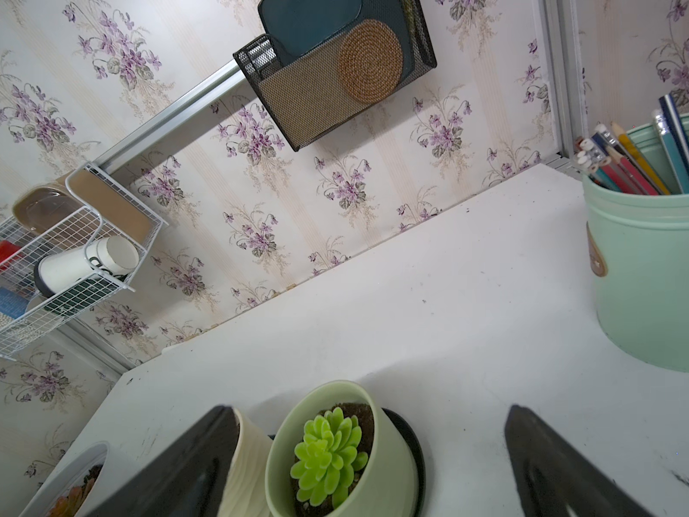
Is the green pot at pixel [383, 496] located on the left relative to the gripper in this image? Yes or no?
no
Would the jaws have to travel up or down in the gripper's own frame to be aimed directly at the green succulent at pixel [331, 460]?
down
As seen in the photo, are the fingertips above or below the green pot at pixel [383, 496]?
above
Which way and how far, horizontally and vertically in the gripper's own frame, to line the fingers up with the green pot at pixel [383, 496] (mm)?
12 millimetres right; 145 millimetres down
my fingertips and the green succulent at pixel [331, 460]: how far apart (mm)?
153 millimetres
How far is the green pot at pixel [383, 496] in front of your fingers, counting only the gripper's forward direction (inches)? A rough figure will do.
2 inches
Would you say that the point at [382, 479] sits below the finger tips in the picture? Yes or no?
yes
